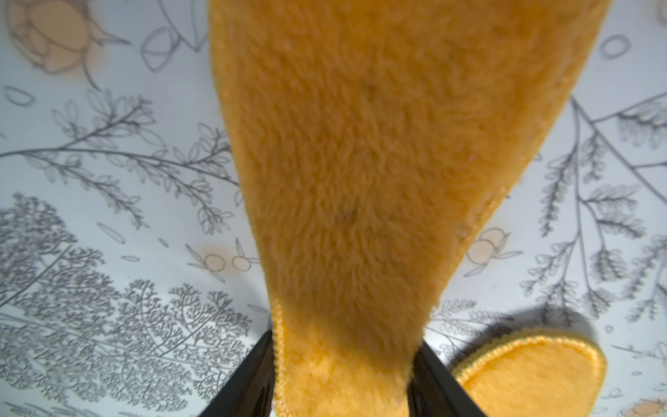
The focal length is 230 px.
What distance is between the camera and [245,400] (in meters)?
0.066

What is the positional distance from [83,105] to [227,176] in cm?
3.9

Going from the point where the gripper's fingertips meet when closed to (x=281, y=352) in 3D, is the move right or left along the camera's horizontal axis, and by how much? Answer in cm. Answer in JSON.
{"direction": "left", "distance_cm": 2.0}

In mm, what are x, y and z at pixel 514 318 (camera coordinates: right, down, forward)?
(69, 40, 91)

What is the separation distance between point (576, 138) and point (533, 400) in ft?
0.332

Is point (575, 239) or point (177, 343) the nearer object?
point (575, 239)

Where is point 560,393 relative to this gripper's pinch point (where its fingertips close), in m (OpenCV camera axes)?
(0.092, 0.021, 0.001)

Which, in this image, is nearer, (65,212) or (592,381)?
(65,212)

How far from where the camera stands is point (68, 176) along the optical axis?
69mm

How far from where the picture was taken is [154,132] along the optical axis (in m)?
0.064

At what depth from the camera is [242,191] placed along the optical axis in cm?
6.8

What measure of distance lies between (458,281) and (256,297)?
7.3cm

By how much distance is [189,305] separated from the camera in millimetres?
89

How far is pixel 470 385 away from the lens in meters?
0.098

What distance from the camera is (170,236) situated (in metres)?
0.077

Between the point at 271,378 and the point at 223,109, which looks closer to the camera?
the point at 223,109

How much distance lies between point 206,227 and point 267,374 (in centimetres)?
5.3

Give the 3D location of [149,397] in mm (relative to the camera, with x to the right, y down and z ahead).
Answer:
(-90, 86, 112)

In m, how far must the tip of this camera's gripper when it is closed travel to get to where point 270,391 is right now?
0.029

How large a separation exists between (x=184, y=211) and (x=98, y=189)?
2.5 centimetres

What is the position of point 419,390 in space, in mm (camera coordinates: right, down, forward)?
(23, 48, 66)

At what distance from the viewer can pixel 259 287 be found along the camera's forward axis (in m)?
0.085

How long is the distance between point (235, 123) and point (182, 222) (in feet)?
0.122

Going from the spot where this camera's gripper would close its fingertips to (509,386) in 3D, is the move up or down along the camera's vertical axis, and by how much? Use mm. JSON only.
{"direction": "down", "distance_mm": 18}

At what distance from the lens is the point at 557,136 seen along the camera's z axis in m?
0.064
